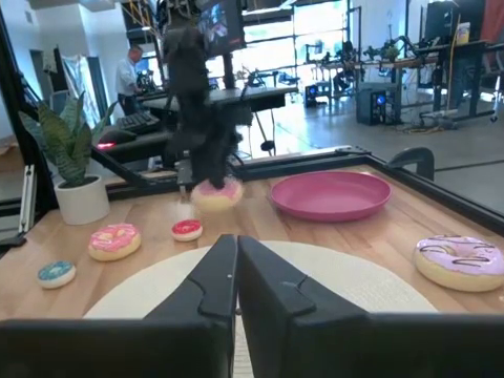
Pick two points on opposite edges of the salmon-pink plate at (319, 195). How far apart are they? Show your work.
Real size ≈ 18.9 cm
Edges: (270, 196), (389, 196)
Size in pixels = 389 − 270 = 119 px
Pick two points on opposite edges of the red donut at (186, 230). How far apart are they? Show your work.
Real size ≈ 4.9 cm
Edges: (171, 230), (202, 230)
Size in pixels = 202 − 171 = 31 px
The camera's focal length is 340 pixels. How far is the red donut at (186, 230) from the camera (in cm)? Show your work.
Distance from the camera = focal length × real size / size in pixels = 340 × 4.9 / 31 = 53.7 cm
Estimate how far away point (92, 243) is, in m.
0.51
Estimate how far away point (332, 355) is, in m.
0.05
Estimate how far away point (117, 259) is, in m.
0.50
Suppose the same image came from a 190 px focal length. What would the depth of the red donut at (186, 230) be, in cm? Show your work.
Distance from the camera = focal length × real size / size in pixels = 190 × 4.9 / 31 = 30.0 cm
